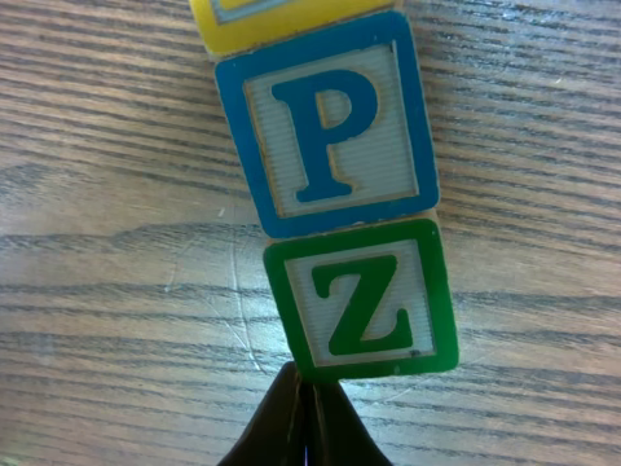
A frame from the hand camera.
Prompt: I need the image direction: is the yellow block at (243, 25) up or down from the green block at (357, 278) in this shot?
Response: Up

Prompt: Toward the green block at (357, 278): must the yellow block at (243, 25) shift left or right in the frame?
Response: Right

